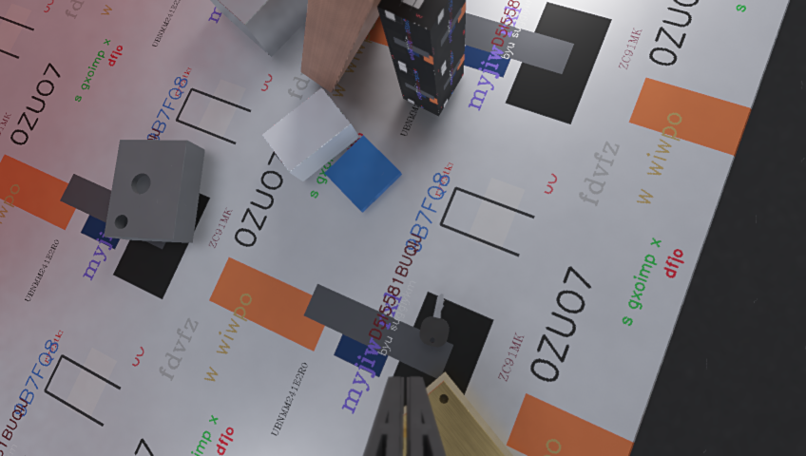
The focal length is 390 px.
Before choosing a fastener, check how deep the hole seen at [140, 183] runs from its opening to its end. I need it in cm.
0.5
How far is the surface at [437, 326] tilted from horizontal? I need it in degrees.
0
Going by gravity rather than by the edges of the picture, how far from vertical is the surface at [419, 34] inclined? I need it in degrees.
0
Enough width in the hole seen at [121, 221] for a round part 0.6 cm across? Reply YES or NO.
YES.
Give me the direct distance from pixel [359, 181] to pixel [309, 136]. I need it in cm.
5.6
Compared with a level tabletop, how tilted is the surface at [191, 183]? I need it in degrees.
90
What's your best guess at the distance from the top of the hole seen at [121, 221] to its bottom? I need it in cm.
1.0
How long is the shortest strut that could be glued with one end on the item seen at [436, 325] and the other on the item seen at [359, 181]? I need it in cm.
9.6
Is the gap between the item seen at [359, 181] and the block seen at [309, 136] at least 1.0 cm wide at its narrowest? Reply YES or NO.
NO.
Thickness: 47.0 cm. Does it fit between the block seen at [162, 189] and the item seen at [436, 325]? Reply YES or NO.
NO.
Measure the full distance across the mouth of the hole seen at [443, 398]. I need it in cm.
0.7
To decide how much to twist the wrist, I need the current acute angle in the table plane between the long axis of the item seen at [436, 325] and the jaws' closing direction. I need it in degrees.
78
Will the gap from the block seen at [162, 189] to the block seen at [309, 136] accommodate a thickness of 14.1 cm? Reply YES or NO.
NO.
